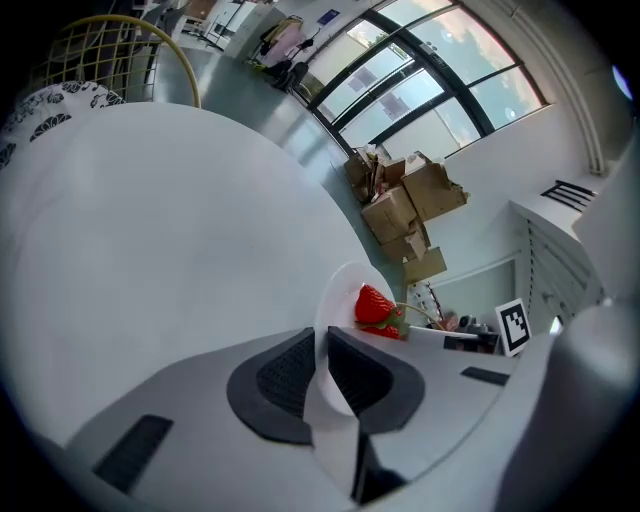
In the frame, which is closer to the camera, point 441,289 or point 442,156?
point 442,156

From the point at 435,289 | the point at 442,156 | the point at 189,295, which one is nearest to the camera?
the point at 189,295

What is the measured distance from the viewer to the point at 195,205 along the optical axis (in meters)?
0.092

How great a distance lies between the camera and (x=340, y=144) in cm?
270.2

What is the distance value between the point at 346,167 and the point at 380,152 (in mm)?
946

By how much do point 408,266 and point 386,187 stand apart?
1688 millimetres

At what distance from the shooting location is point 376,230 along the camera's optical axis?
205.3 cm

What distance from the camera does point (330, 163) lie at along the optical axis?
81.18 inches

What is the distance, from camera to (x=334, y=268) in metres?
0.174

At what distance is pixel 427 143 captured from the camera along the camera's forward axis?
6.732ft

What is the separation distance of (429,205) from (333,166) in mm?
1553

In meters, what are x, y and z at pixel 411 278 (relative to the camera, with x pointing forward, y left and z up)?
(2.945, -1.908, -0.516)

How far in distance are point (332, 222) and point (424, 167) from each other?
235.1cm

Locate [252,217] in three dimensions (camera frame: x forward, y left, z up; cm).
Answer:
(12.6, 6.2, 3.3)

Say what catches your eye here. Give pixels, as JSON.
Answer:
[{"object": "plate", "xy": [339, 298]}]

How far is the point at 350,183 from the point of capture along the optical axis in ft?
7.335

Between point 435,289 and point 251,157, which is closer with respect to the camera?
point 251,157

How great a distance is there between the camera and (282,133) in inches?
60.43
